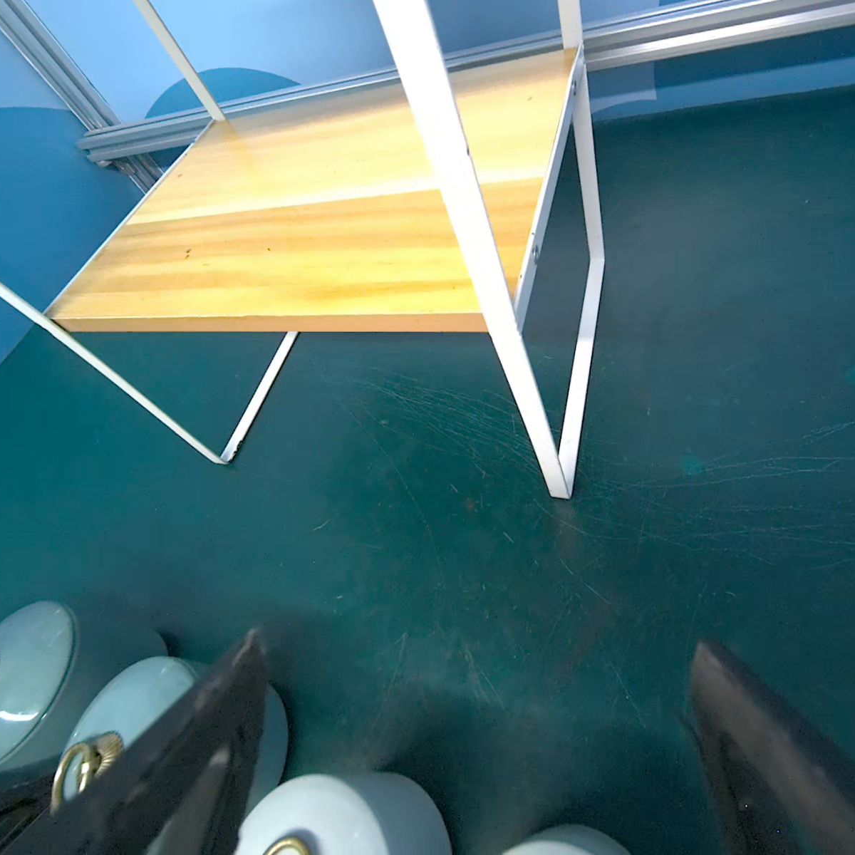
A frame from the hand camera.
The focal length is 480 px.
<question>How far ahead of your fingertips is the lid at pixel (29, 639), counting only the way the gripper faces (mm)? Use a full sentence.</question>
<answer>Moving straight along its axis, the tool tip reaches the level of the lid at pixel (29, 639) after 116 millimetres.</answer>
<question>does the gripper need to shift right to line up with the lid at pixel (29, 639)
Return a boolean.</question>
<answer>false</answer>
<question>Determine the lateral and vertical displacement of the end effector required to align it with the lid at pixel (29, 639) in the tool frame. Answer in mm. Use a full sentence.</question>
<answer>In gripper coordinates, pointing the fingers straight at the lid at pixel (29, 639) calls for a shift of 240 millimetres left and 133 millimetres down.</answer>
